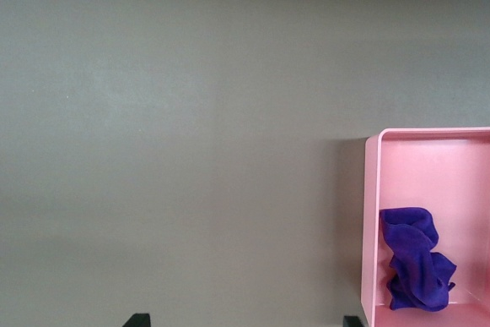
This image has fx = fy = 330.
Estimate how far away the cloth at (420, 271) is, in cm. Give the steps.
Real span ≈ 17.1 cm
Edge pixels: (414, 207), (424, 309)
Apparent span = √((424 - 414)² + (309 - 207)²) = 102 px
Depth = focal length · real span / apparent span = 330 · 17.1 / 102 = 55.3 cm
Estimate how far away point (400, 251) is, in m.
0.535
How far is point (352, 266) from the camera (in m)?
0.579
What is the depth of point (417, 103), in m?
0.527
